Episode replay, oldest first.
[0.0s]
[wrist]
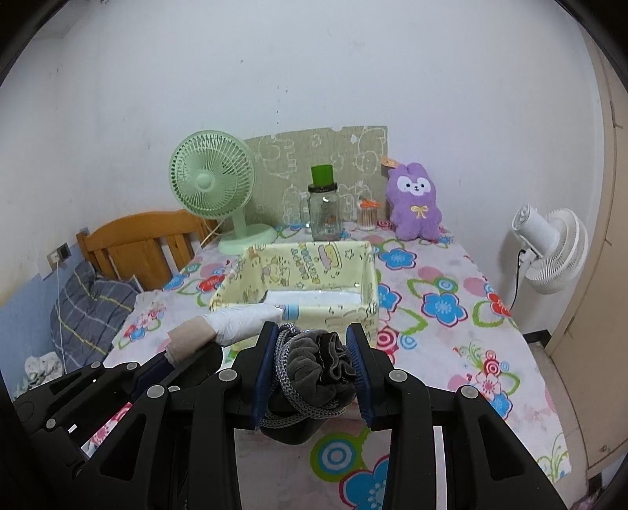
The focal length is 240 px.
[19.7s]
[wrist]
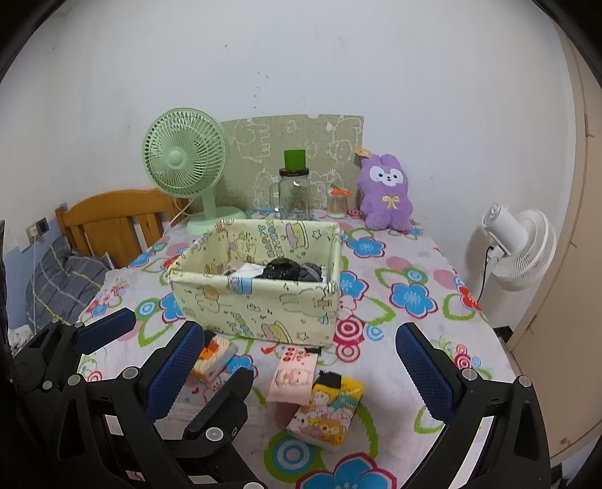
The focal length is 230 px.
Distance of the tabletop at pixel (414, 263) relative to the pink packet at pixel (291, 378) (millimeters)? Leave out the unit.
325

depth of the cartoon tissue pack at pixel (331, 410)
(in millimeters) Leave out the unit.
170

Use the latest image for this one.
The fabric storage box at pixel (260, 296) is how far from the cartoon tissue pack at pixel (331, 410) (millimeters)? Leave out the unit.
130

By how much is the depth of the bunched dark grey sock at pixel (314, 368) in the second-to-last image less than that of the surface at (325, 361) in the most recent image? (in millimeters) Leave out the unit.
152

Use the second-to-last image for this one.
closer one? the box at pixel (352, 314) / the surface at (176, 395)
surface at (176, 395)

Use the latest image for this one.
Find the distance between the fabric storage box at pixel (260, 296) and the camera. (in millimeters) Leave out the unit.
229

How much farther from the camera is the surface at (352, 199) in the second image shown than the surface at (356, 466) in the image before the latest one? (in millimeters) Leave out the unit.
489

